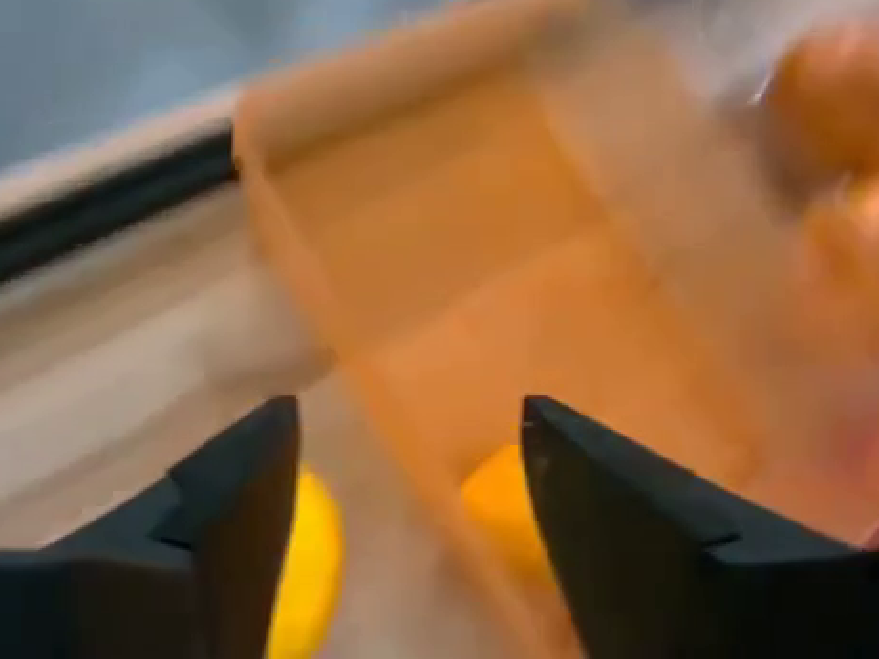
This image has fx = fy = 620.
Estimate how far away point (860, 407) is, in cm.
25.9
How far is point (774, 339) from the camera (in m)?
0.28
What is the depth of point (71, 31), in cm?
119.6
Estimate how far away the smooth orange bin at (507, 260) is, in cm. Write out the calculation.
Physical size ≈ 19.9 cm
Edge pixels: (374, 427), (764, 183)
Size in pixels = √((764 - 374)² + (427 - 183)²) = 460 px
Depth = focal length × physical size / size in pixels = 620 × 19.9 / 460 = 26.8 cm
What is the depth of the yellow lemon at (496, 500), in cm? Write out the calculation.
Physical size ≈ 4.1 cm
Edge pixels: (486, 461), (516, 572)
Size in pixels = √((516 - 486)² + (572 - 461)²) = 115 px
Depth = focal length × physical size / size in pixels = 620 × 4.1 / 115 = 22.1 cm
